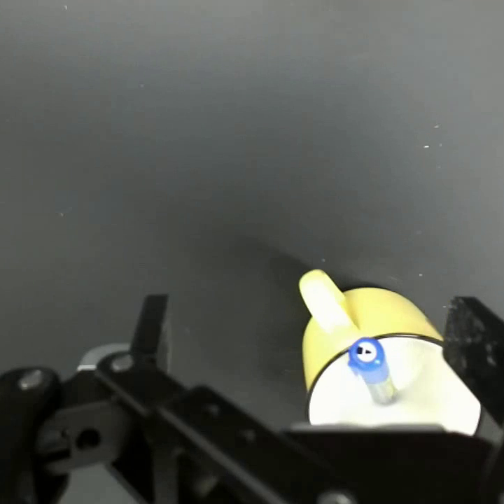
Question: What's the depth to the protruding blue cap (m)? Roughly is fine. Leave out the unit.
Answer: 0.25

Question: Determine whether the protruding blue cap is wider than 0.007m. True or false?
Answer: True

